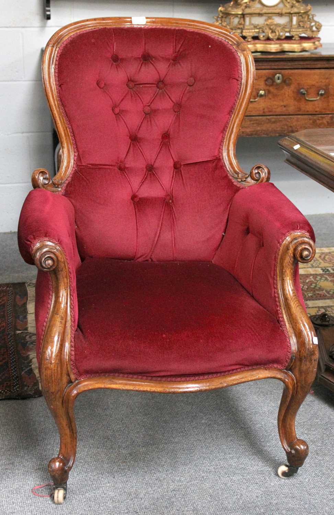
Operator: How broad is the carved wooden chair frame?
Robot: 0.61 meters
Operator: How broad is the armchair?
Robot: 0.73 meters
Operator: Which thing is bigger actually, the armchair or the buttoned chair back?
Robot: The armchair
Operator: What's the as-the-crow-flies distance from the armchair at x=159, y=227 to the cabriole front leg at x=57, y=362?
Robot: 0.61 meters
